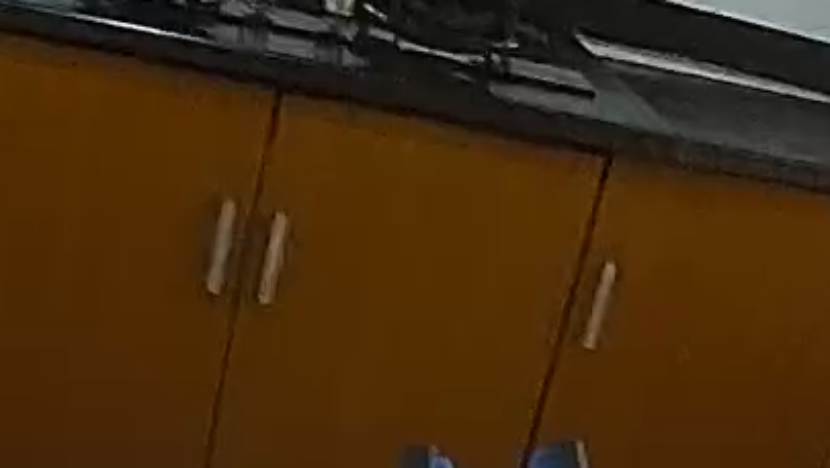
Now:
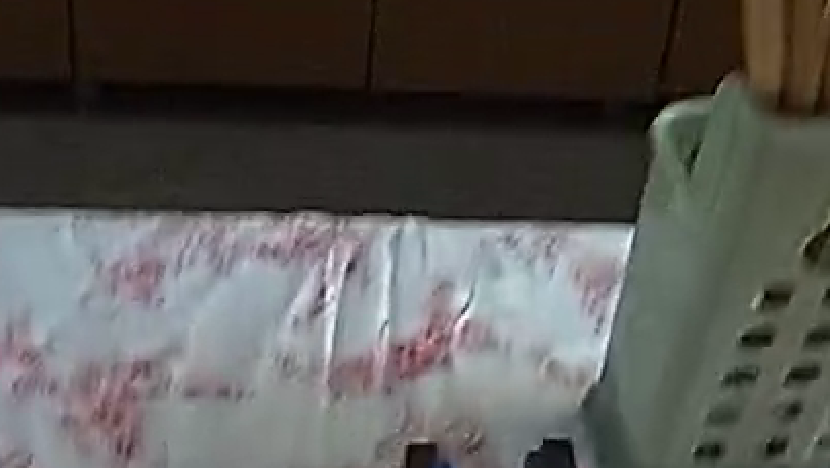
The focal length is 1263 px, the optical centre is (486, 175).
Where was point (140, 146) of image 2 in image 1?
out of view
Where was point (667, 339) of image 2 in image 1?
out of view
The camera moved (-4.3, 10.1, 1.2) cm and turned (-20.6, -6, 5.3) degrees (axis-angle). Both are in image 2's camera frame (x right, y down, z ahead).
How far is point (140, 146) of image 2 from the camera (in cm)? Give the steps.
Same point in image 1: out of view, so can't triangulate
Estimated depth ≈ 153.4 cm
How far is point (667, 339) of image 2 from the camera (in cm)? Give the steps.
Same point in image 1: out of view, so can't triangulate
Estimated depth ≈ 30.8 cm
